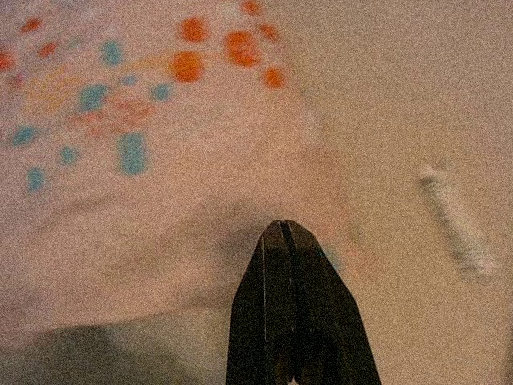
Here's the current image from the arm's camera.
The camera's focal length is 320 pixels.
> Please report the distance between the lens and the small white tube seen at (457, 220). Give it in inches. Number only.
15.2
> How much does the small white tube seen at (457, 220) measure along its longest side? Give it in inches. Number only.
6.0
